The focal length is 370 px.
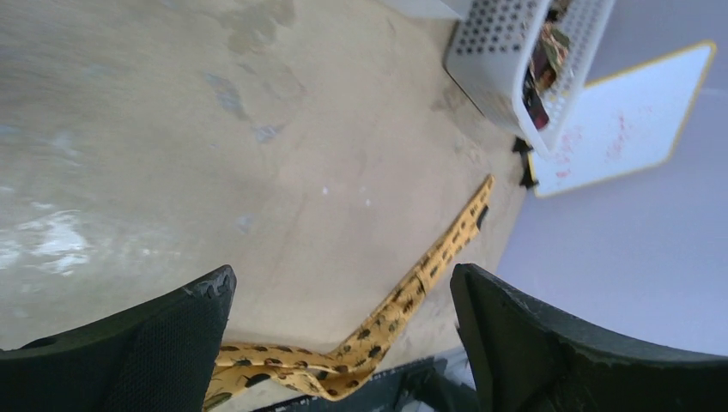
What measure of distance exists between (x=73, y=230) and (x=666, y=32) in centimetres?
86.9

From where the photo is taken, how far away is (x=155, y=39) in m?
0.195

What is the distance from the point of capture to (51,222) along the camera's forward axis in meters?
0.185

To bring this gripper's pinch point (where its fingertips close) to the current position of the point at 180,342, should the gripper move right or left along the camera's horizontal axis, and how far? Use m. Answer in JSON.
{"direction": "left", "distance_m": 0.046}

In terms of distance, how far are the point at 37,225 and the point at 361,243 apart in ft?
0.922

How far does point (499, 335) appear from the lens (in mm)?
112

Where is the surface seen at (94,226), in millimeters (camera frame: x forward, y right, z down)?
(200, -151, 9)

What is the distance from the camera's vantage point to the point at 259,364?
30.6 centimetres

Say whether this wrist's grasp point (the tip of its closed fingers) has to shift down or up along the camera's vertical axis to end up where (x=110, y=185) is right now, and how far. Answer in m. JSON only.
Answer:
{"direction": "up", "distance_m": 0.038}

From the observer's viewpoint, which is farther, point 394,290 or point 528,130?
point 394,290

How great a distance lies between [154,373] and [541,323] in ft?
0.316

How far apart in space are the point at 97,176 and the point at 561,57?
57.5 cm

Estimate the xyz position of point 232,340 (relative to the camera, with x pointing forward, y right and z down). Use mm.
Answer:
(299, -112, 106)

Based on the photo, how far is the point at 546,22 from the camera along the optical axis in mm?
512

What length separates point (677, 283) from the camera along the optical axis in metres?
0.757

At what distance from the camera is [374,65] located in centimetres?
33.4

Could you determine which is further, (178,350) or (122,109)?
(122,109)

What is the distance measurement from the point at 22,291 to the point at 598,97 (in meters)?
0.734

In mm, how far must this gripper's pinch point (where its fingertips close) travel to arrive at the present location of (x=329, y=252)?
226

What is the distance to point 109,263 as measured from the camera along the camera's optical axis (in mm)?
213

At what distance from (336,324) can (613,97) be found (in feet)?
1.895

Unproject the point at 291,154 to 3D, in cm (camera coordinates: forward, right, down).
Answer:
(29.3, -6.2, -4.3)

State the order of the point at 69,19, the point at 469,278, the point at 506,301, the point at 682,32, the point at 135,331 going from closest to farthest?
the point at 135,331 < the point at 506,301 < the point at 469,278 < the point at 69,19 < the point at 682,32

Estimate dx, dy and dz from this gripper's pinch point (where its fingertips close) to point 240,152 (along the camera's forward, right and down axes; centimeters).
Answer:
(10.9, -8.2, -6.5)

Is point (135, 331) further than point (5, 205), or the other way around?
point (5, 205)

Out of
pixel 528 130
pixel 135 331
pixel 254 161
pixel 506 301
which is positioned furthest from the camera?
pixel 528 130

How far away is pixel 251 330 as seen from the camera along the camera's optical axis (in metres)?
0.322
